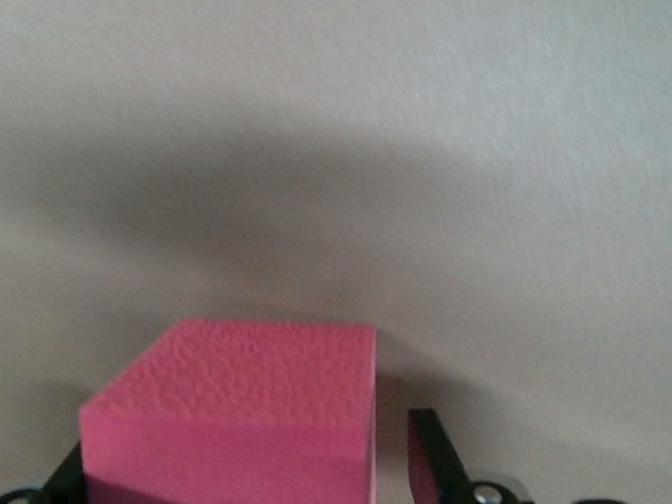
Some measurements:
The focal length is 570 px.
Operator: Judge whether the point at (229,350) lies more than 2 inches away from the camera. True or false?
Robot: true
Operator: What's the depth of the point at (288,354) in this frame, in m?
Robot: 0.144 meters
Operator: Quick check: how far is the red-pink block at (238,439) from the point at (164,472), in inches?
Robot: 0.7 inches
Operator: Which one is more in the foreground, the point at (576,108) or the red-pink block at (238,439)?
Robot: the red-pink block at (238,439)
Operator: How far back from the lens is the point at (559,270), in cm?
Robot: 15.6 centimeters
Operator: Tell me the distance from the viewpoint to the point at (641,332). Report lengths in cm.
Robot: 15.8 centimeters
